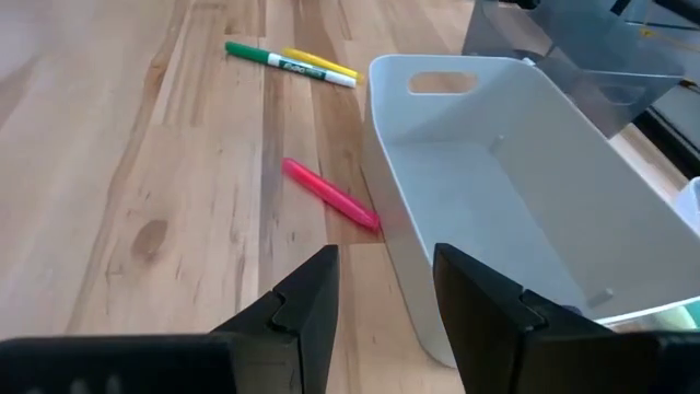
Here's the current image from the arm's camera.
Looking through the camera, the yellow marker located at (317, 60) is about 14.0in away.
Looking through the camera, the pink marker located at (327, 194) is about 9.9in away.
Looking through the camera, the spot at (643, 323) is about 9.2in away.
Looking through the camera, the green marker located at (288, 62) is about 13.7in away.
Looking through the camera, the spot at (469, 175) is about 11.6in away.
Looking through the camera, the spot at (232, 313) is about 7.7in away.
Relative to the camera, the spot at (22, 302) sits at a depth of 7.1in.
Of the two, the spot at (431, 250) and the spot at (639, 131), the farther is the spot at (639, 131).
